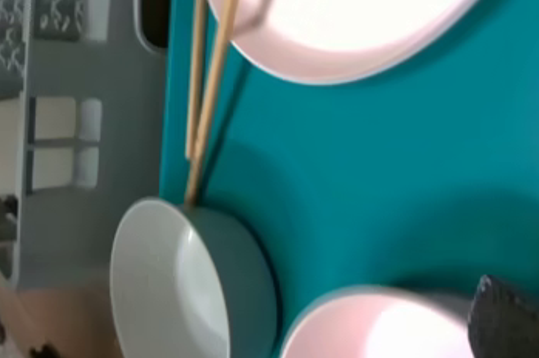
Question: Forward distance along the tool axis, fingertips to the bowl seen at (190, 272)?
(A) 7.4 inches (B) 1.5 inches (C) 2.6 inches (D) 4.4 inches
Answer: A

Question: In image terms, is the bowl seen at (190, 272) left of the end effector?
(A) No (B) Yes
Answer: B

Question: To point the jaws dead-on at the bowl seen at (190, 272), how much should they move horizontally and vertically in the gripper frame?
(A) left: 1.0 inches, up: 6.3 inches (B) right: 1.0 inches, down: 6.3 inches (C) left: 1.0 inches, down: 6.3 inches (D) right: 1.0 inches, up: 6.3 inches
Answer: C

